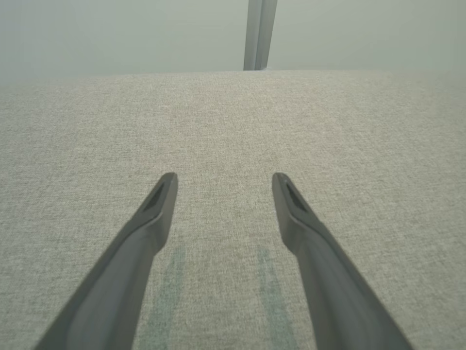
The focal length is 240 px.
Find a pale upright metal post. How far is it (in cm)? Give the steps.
Pixel: (259, 33)
Endpoints: (245, 34), (271, 36)
Span in pixels = √((271 − 245)² + (36 − 34)²) = 26 px
True span ≈ 6.7 cm
Depth = focal length × true span ÷ span in pixels = 240 × 6.7 ÷ 26 = 61.8 cm
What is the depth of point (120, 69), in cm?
57.9
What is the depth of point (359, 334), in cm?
5.4
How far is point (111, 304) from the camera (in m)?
0.059
